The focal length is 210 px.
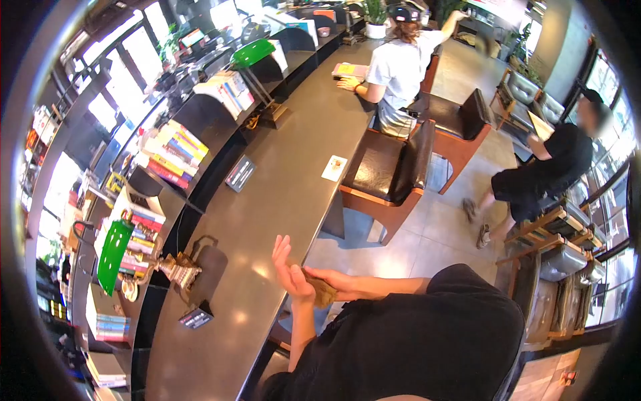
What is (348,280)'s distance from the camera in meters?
0.44

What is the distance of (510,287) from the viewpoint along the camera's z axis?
1004 millimetres

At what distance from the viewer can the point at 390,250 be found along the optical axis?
1.55m

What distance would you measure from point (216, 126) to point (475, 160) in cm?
259.5

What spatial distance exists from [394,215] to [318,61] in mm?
1213

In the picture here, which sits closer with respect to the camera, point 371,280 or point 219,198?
point 371,280

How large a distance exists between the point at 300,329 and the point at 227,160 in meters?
0.91

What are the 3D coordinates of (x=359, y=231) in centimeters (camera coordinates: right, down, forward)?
(22.5, 22.7, 159.5)

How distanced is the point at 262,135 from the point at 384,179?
0.68 meters

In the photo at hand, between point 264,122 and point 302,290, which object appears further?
point 264,122

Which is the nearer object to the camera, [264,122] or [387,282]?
[387,282]

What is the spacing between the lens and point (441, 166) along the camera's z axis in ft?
5.78

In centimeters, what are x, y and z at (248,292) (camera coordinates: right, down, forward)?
(-30.9, 34.0, 67.3)

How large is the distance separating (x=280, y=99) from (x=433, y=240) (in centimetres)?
164.6

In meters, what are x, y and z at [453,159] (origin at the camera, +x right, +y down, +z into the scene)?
(0.894, -0.309, 1.276)

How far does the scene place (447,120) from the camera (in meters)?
1.20

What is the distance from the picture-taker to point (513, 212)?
1.12m

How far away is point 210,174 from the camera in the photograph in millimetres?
935

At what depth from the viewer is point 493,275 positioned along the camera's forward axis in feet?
4.42

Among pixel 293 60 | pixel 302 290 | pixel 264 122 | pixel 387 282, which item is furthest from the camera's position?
pixel 293 60

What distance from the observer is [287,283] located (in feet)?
1.23

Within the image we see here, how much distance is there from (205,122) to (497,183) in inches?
73.12

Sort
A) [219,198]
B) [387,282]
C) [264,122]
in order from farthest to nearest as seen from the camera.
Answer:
1. [264,122]
2. [219,198]
3. [387,282]
